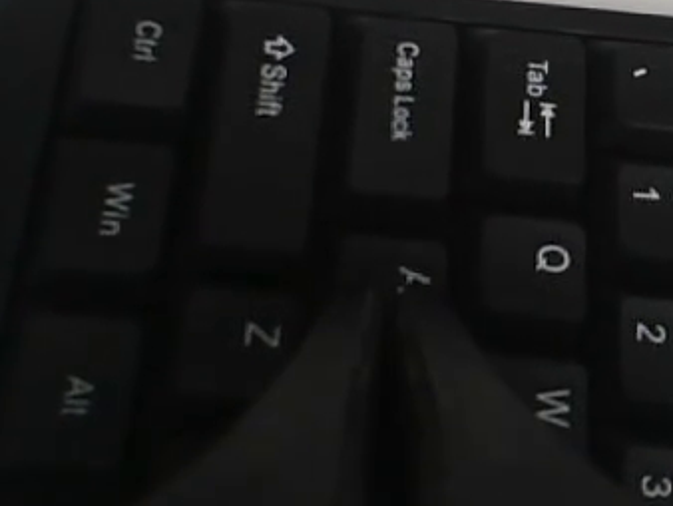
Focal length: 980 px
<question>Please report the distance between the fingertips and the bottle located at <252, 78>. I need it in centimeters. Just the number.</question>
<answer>not visible</answer>
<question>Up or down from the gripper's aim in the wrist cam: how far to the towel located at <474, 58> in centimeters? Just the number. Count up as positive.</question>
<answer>no towel in view</answer>
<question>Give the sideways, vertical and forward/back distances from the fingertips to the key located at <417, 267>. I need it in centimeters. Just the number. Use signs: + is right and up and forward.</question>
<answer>[+0.5, +1.1, +1.6]</answer>
